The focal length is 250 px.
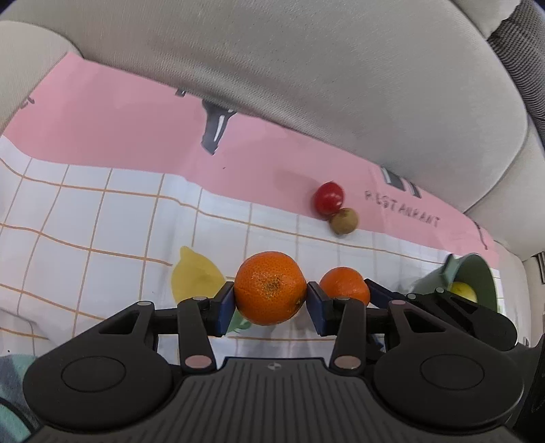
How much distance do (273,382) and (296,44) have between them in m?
0.283

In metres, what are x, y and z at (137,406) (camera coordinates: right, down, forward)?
(-0.030, 0.040, 0.040)

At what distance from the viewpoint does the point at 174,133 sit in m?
0.210

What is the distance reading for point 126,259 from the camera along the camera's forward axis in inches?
6.24

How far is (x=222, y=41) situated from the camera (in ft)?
0.690

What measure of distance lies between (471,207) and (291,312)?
1.751 feet

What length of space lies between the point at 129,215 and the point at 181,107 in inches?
5.08

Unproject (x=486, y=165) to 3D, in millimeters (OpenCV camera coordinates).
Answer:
(396, -113, 341)

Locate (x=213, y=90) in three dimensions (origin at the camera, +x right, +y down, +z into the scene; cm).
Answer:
(-6.8, -15.3, 25.4)

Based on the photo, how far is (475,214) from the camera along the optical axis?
1.467ft

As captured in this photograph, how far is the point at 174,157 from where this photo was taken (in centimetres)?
19.9

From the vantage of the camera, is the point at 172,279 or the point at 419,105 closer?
the point at 172,279

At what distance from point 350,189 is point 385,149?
103mm

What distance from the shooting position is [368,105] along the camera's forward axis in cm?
27.4

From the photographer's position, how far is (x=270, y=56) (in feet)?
0.749

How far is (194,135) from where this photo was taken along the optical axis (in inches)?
8.55

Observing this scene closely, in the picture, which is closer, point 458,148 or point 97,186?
point 97,186

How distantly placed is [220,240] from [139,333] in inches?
5.44

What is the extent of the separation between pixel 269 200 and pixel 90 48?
0.294 metres

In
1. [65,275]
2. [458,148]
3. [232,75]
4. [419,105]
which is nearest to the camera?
[65,275]

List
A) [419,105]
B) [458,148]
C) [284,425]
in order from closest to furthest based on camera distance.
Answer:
[284,425]
[419,105]
[458,148]

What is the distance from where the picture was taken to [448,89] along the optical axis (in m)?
0.246

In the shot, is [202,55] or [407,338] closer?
[407,338]
